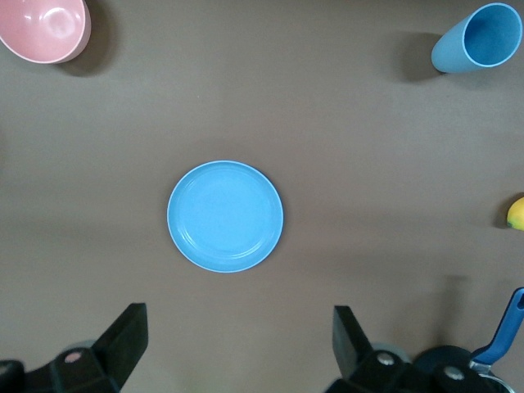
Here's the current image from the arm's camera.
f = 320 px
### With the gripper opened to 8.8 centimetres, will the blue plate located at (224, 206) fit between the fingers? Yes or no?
No

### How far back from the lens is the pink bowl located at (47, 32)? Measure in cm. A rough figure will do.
49 centimetres

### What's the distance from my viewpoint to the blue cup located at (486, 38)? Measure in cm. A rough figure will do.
48 centimetres

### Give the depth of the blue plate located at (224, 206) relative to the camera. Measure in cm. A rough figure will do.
56 centimetres

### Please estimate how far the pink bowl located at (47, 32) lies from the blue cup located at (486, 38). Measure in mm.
678 millimetres

